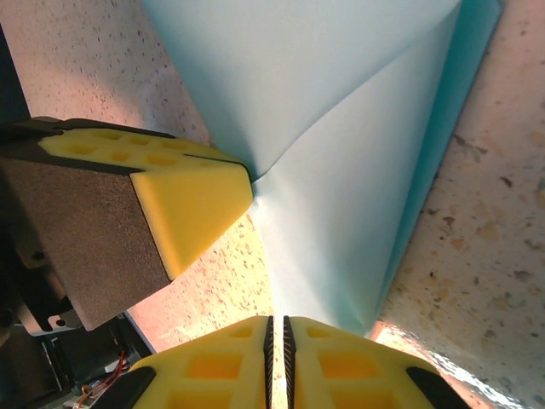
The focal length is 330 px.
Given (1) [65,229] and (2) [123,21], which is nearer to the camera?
(1) [65,229]

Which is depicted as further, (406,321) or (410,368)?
(406,321)

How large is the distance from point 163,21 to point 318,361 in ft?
0.446

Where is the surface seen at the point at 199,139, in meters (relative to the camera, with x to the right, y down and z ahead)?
(-0.031, -0.029, 0.140)

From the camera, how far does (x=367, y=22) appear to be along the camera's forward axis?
72 millimetres

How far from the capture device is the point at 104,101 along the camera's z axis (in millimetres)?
215

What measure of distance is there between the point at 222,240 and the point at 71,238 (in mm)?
70

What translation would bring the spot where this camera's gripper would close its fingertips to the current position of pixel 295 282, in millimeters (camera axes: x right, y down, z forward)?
(7, -8, 27)

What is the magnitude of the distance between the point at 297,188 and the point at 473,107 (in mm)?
53

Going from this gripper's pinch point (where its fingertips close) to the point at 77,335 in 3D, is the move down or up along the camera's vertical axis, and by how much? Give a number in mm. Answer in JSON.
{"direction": "down", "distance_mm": 109}

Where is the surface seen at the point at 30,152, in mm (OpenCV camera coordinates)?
(-66, -15, 89)

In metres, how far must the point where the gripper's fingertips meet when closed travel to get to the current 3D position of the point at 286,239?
0.033

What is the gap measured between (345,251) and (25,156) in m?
0.089

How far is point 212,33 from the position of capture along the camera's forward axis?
0.112 metres

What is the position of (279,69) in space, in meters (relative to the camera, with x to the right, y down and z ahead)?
(0.002, -0.040, 0.095)

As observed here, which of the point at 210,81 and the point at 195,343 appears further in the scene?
the point at 210,81

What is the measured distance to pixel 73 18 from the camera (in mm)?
211

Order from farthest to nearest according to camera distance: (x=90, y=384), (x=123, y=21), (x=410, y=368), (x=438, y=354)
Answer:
(x=90, y=384), (x=123, y=21), (x=438, y=354), (x=410, y=368)

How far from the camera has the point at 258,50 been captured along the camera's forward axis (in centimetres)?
9.9

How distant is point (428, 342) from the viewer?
3.37 inches

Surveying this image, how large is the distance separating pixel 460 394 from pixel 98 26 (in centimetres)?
23.2

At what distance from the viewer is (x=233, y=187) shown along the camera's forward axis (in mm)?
109

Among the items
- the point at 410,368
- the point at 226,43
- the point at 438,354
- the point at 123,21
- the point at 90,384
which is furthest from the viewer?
the point at 90,384

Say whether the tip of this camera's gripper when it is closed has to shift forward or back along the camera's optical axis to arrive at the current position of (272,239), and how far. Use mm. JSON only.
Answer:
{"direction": "forward", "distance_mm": 30}

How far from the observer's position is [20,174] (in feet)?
0.270

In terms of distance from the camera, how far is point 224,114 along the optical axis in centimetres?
12.1

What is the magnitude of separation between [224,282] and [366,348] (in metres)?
0.105
